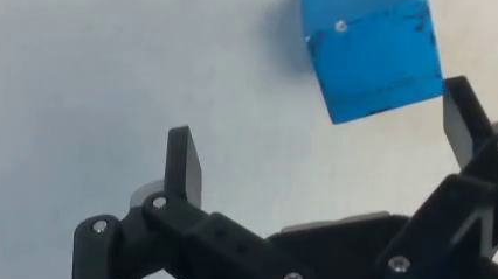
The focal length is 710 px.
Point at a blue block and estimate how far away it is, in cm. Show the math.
Position in the image: (369, 33)
Endpoints: (309, 53), (431, 18)
Size in the image = √((431 − 309)² + (53 − 18)²) = 127 px
Real size ≈ 4.9 cm
Distance = focal length × real size ÷ size in the image = 710 × 4.9 ÷ 127 = 27.4 cm
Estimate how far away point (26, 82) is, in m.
0.37
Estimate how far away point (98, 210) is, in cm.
43.2
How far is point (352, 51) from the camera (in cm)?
29.5
